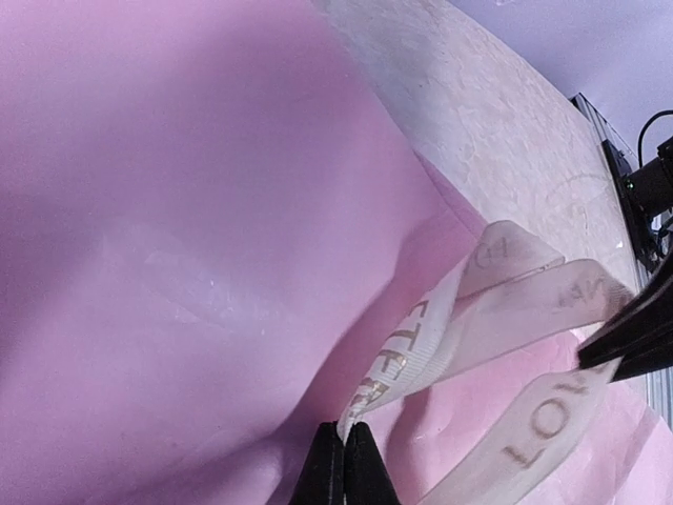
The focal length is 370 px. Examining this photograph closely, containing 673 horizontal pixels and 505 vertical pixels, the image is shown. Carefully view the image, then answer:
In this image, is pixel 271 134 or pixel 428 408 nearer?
pixel 428 408

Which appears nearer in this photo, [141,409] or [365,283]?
[141,409]

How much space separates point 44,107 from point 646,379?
1.481ft

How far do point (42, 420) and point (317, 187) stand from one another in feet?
0.469

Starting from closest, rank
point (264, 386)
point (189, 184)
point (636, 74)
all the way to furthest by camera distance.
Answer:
1. point (264, 386)
2. point (189, 184)
3. point (636, 74)

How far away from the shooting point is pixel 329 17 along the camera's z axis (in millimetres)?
227

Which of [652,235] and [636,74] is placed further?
[636,74]

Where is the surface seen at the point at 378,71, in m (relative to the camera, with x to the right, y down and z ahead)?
(0.026, -0.117, 0.219)

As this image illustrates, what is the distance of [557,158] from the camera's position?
295 mm

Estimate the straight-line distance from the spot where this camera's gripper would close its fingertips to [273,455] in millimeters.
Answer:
31

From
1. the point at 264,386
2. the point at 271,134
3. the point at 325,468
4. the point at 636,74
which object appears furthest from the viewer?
the point at 636,74

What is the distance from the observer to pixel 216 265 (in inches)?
5.12

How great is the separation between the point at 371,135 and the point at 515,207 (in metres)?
0.107

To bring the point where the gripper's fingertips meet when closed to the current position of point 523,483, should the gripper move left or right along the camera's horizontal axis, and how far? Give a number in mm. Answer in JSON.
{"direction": "right", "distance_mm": 48}

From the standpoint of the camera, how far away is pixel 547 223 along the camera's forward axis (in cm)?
23.4

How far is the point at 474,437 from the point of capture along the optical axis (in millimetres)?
140

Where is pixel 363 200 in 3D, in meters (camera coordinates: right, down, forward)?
(0.012, -0.025, 0.175)

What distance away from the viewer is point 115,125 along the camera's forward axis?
0.449ft

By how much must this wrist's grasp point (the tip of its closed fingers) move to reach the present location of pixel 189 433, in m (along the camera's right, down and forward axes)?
(-0.048, 0.006, 0.007)

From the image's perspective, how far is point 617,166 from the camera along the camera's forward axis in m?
0.375

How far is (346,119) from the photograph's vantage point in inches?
7.51

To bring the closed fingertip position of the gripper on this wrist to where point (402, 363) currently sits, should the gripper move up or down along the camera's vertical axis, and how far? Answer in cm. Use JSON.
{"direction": "up", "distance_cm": 2.2}

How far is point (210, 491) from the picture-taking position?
95 millimetres

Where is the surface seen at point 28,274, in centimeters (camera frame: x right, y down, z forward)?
(-10.5, 0.7, 9.6)

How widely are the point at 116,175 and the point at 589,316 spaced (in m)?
0.186

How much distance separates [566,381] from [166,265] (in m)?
0.133

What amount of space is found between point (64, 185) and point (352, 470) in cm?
13.9
